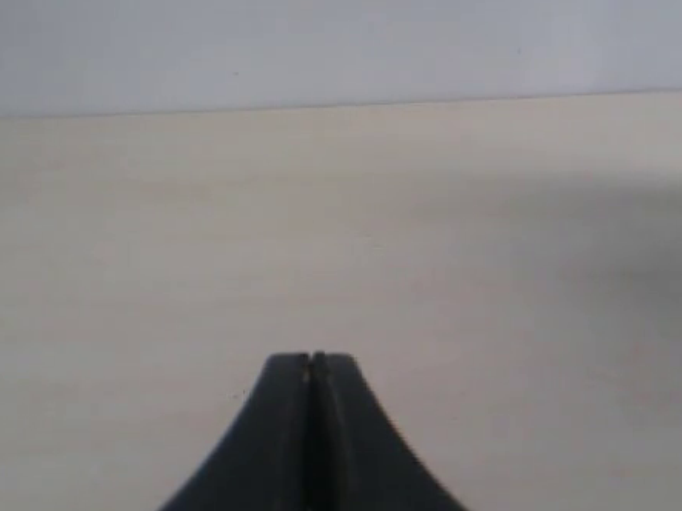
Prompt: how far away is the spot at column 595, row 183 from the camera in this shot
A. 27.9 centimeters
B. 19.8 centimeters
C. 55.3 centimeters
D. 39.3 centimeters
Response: C. 55.3 centimeters

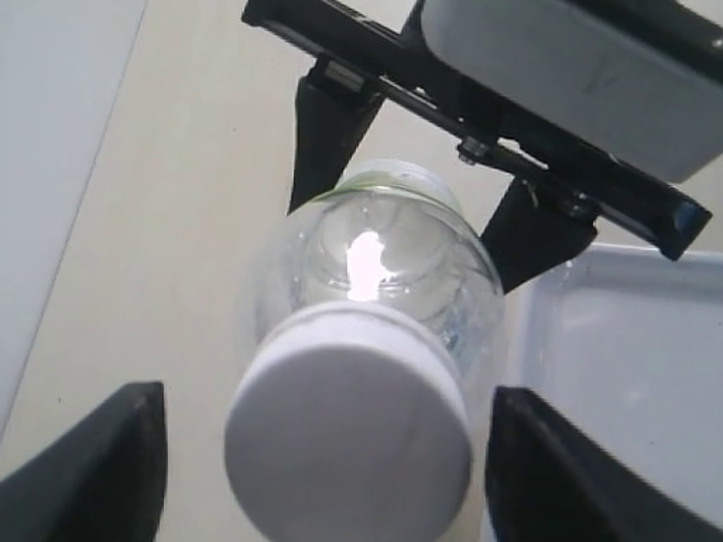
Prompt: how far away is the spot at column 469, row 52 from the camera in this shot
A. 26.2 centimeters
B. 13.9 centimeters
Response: B. 13.9 centimeters

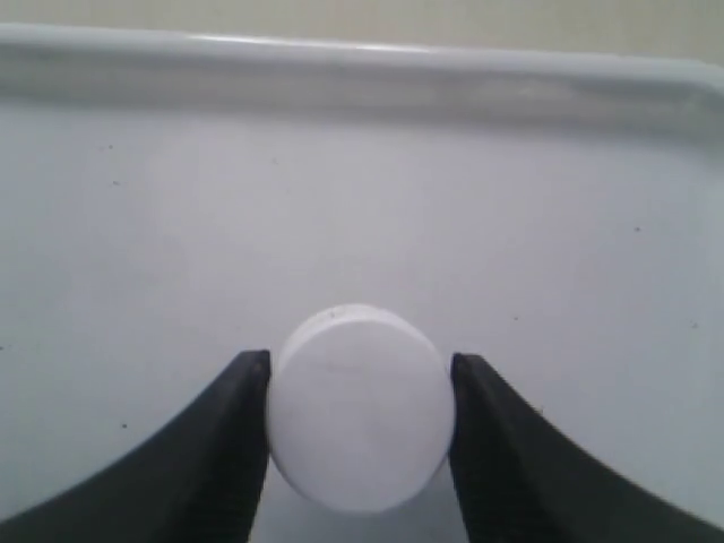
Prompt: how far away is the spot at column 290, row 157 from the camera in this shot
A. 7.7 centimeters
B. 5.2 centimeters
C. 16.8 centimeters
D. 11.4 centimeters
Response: C. 16.8 centimeters

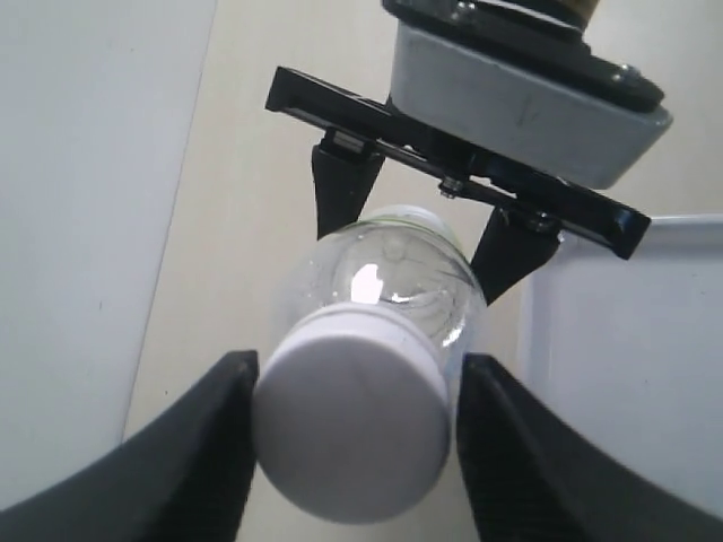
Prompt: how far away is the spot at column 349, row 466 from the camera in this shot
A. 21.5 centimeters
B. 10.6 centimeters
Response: B. 10.6 centimeters

